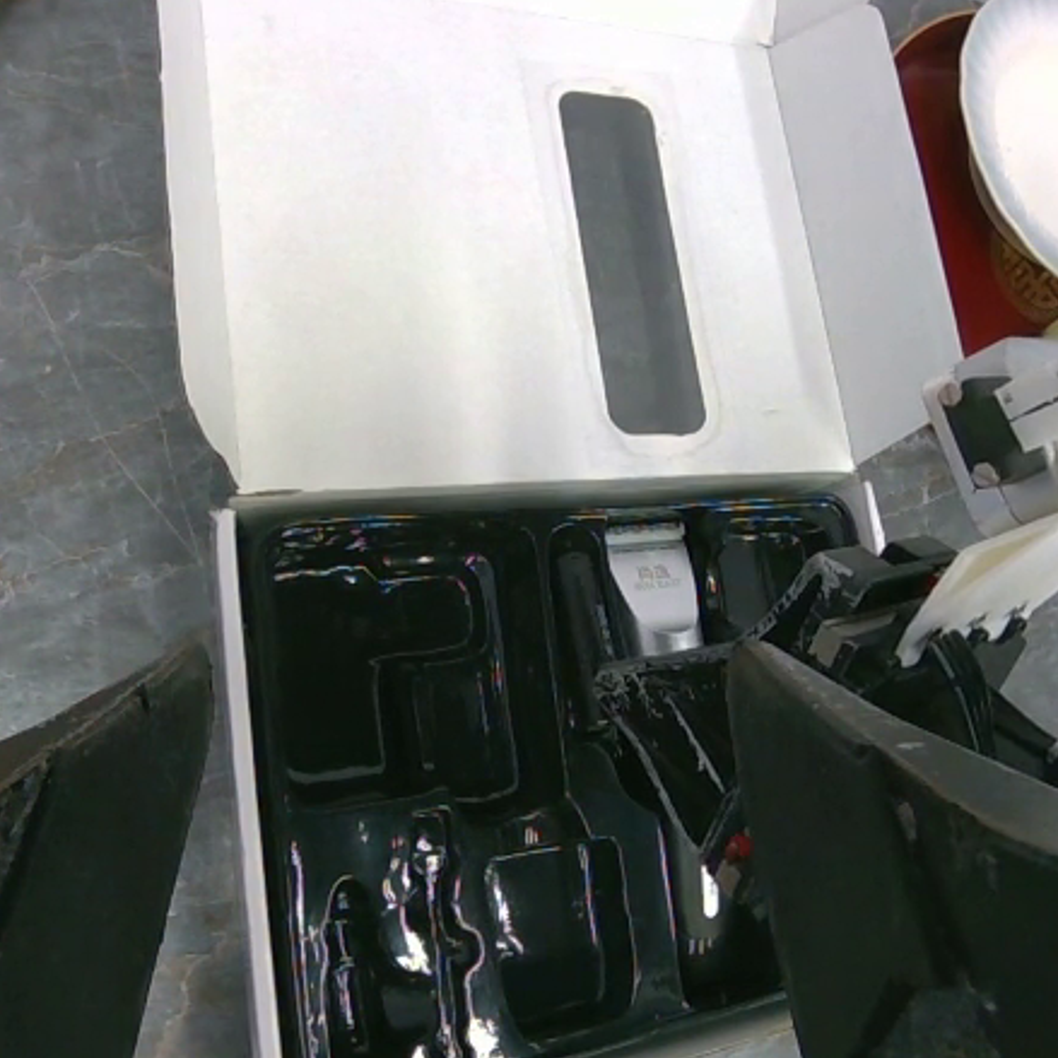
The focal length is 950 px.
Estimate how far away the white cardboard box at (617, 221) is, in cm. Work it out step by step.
Physical size ≈ 29.0 cm
Edge pixels: (174, 237), (926, 210)
Apparent size = sqrt((926 - 174)^2 + (237 - 210)^2) = 752 px
Depth = focal length * physical size / apparent size = 950 * 29.0 / 752 = 36.6 cm
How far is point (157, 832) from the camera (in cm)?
12.4
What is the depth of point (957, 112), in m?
0.54
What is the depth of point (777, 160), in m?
0.42
